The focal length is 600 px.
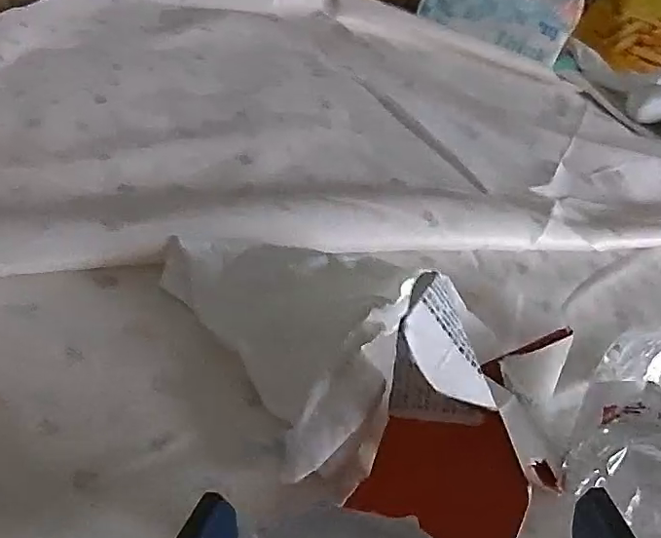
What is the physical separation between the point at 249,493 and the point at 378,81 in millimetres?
299

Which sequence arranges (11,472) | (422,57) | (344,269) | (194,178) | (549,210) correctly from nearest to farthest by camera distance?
(11,472)
(344,269)
(194,178)
(549,210)
(422,57)

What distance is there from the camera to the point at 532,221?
27.3 cm

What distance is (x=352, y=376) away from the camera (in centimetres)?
16.2

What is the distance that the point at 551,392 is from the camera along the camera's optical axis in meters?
0.17

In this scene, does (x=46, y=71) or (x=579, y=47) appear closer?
(x=46, y=71)

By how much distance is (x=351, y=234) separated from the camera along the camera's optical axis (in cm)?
23.2

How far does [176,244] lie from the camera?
7.56 inches

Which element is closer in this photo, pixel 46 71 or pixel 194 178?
pixel 194 178

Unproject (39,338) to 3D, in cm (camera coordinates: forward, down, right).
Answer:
(16.4, 1.8, -8.8)

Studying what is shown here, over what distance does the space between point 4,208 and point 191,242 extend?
77 mm

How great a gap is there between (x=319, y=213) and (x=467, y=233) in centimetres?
6.8

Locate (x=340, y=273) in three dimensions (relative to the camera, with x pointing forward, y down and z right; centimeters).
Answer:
(18.8, 0.1, 0.3)

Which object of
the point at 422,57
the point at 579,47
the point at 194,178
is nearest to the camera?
the point at 194,178

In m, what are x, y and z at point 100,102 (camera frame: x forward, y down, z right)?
(0.276, -0.085, -0.115)

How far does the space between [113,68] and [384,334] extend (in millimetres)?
236

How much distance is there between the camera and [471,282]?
0.24 metres

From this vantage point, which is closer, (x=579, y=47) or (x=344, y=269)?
(x=344, y=269)

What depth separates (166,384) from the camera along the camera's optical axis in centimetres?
16.5

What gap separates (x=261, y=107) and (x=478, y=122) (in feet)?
0.48

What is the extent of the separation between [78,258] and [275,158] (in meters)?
0.11

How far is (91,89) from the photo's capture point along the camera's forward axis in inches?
11.24

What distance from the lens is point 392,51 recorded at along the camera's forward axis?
1.430 feet
